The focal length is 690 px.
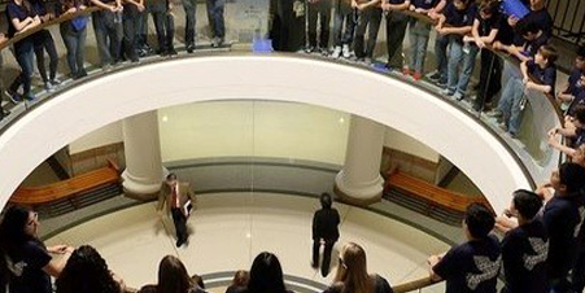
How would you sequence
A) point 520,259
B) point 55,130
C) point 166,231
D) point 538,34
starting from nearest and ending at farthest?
1. point 520,259
2. point 538,34
3. point 55,130
4. point 166,231

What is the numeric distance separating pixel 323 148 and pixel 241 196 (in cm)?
223

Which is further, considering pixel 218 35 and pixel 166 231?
pixel 166 231

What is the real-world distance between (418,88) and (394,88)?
0.39 m

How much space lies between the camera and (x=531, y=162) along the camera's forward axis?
7.31 meters

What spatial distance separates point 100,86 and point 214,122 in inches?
237

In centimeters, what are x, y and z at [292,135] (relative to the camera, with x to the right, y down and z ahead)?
(0, -24, 1510)

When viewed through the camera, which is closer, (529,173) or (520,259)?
(520,259)

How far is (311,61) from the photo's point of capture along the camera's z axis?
9.96 m

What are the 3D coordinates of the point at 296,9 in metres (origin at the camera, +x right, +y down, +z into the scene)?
(0.05, -1.87, 9.44)

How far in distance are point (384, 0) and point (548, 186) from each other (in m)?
4.00

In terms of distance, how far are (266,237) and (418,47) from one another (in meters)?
5.48

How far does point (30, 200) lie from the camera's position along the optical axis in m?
12.6

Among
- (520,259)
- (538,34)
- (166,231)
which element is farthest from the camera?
(166,231)

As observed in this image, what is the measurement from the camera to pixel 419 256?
12.6m

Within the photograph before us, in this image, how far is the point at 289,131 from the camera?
15163 mm

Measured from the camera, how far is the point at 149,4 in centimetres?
894

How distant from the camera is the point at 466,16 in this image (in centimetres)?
798

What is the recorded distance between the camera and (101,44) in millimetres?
8849

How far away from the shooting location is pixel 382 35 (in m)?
9.20

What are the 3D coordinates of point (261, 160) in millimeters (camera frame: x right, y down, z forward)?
(-660, 288, 14616)

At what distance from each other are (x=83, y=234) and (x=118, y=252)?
0.88 m
